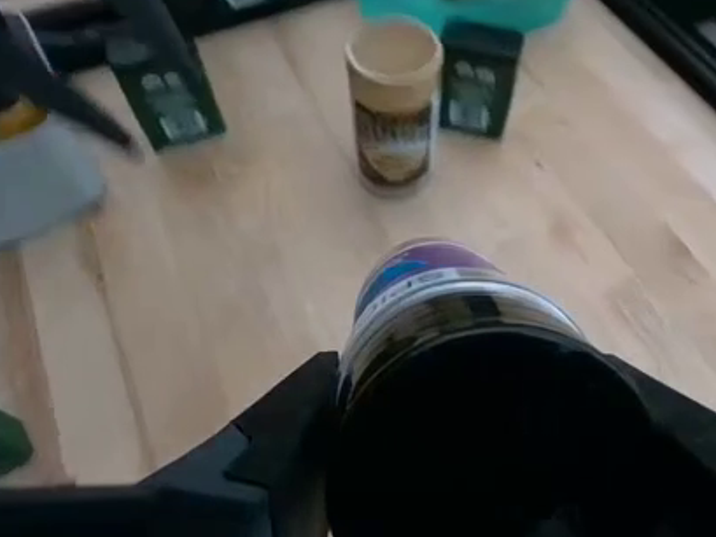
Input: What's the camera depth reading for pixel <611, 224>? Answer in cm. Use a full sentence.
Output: Pixel <611, 224> is at a depth of 39.3cm.
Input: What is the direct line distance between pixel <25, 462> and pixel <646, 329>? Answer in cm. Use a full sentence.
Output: Between pixel <25, 462> and pixel <646, 329>, the distance is 38.3cm.
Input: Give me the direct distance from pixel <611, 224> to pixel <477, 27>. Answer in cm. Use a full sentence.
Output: Measured in 3D, the distance from pixel <611, 224> to pixel <477, 27> is 16.9cm.
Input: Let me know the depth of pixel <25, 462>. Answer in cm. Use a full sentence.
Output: Pixel <25, 462> has a depth from the camera of 33.7cm.
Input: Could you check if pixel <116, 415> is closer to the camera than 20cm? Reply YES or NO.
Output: NO
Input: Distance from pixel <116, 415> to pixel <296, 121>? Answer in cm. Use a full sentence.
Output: Pixel <116, 415> lies at a distance from pixel <296, 121> of about 25.4cm.
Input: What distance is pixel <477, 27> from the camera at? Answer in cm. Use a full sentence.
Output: From the lens, pixel <477, 27> is about 38.7cm away.
